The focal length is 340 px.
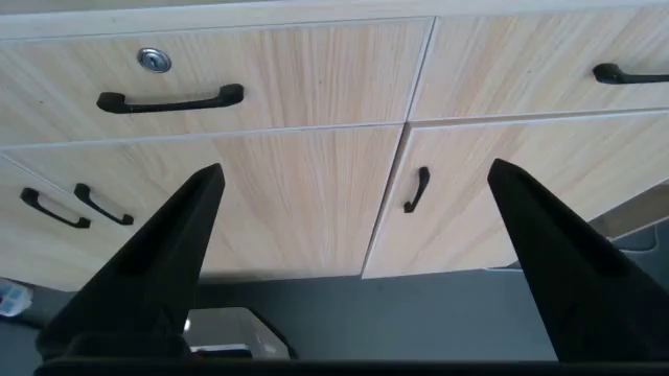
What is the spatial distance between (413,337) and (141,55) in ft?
3.183

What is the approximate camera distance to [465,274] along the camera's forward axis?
3.534ft

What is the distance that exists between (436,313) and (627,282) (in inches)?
40.68

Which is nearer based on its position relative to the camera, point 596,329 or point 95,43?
point 596,329

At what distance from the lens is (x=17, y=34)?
0.238 meters

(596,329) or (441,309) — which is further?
(441,309)

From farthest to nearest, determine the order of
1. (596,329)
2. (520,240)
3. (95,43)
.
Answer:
(95,43) > (520,240) > (596,329)

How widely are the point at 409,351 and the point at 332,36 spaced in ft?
3.060

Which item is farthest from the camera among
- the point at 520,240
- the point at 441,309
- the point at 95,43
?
the point at 441,309

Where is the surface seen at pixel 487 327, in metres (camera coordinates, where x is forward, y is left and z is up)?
(1.004, -0.454, -0.409)

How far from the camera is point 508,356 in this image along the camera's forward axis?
98.5 centimetres

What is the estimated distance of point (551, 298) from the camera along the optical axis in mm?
84

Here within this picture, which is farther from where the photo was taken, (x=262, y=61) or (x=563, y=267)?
(x=262, y=61)

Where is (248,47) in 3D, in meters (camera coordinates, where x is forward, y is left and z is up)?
(0.268, 0.067, 0.111)

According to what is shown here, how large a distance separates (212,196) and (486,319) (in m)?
1.100

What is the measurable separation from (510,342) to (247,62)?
107.5 cm

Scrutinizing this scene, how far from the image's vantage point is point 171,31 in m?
0.249

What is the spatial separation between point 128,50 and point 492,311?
110.2 cm

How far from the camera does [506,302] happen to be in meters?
1.037

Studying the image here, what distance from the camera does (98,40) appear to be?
247 millimetres

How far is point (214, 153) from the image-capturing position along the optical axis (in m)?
0.403

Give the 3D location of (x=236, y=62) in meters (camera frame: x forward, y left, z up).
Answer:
(0.279, 0.079, 0.104)

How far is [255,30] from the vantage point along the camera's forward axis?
0.257 meters
